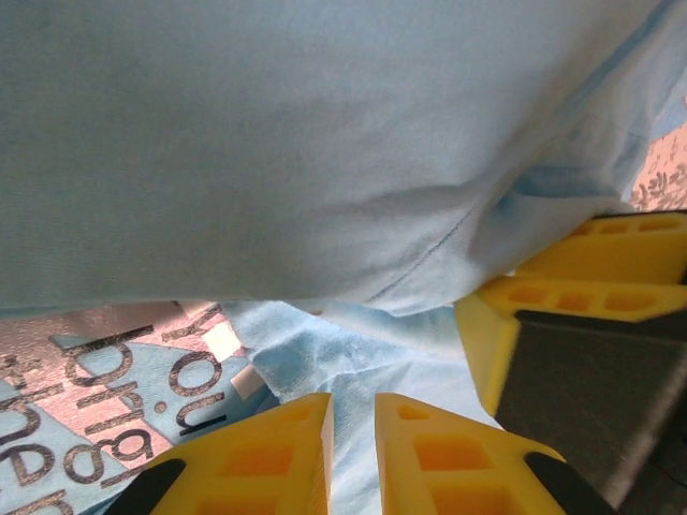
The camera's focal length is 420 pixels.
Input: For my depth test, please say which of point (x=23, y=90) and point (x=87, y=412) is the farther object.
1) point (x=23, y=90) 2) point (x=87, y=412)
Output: 2)
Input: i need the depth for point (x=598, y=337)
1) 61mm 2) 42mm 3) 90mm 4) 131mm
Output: 3)
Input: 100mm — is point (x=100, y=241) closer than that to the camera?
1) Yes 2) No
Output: 1)
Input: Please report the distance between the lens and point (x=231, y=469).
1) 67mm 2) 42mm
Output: 1)
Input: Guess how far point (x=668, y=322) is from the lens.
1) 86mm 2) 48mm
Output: 1)
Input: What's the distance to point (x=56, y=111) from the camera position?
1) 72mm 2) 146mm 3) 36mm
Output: 1)
